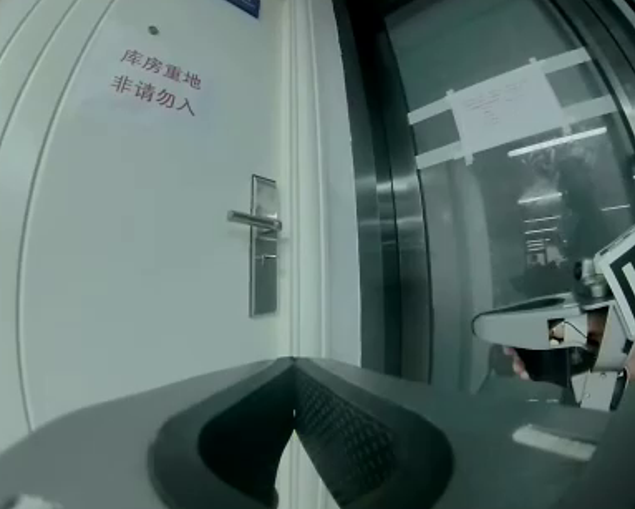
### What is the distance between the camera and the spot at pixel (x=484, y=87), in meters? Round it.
Approx. 0.64 meters.

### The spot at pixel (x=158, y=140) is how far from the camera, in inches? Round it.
Approx. 16 inches.

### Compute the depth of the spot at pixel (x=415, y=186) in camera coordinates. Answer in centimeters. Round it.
Approx. 81 centimeters.

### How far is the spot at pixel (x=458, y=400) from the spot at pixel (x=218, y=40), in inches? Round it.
Approx. 32 inches.

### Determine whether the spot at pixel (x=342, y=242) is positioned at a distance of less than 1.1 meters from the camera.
Yes.

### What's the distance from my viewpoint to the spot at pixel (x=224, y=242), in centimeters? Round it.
Approx. 51 centimeters.

